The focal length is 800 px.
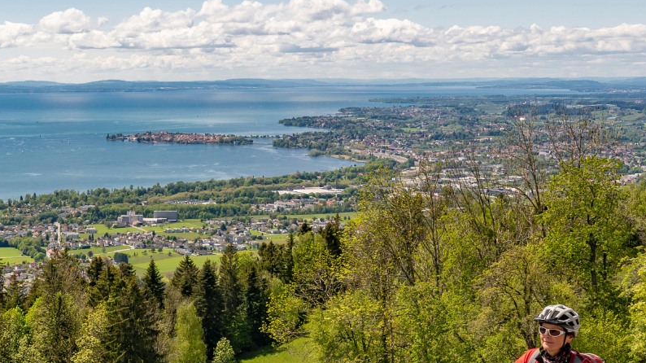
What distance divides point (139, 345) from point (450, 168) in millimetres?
19940

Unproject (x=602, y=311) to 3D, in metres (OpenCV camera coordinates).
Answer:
(10.20, 4.99, 31.93)

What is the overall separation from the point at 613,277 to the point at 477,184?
9.57 m

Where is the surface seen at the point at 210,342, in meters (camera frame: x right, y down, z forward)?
(-10.73, 15.37, 74.94)

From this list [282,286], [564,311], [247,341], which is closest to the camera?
[564,311]

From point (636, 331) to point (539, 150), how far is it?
36.8ft

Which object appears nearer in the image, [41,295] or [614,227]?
[614,227]

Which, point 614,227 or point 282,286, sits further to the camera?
point 282,286

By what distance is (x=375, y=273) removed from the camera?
41.1 meters

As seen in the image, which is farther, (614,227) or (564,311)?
(614,227)

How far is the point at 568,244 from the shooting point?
32429mm

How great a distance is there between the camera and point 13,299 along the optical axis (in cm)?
7301

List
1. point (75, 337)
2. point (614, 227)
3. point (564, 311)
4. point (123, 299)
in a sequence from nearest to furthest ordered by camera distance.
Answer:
point (564, 311), point (614, 227), point (123, 299), point (75, 337)

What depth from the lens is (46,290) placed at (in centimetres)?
6374

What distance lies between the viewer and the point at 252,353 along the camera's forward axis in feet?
253

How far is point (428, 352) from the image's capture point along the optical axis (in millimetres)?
33007

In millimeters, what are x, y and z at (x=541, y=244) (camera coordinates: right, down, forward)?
(8135, 2556, 32626)

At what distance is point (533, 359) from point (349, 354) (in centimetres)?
2822

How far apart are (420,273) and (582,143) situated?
11.6 metres

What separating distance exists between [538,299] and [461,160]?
45.9 ft

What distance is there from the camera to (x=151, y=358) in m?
46.1

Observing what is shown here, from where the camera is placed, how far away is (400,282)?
41.2 m

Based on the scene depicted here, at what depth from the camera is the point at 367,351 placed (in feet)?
110
